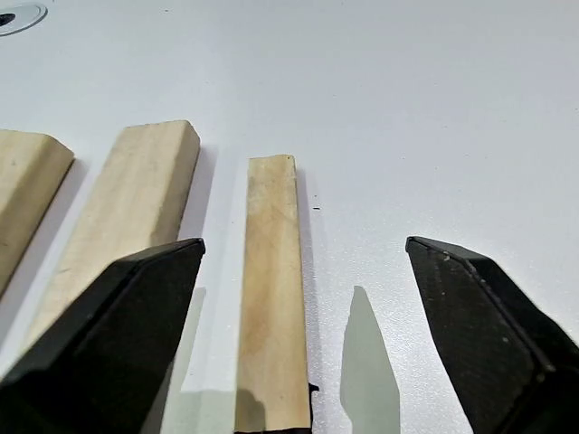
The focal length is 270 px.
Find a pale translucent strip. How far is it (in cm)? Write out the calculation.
Position in the image: (366, 363)
Edges: (342, 359), (389, 359)
Apparent size = 389 − 342 = 47 px
Actual size ≈ 1.9 cm
Depth = focal length × actual size / apparent size = 270 × 1.9 / 47 = 10.9 cm
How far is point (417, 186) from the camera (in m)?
0.156
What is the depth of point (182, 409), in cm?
10.6
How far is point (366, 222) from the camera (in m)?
0.145
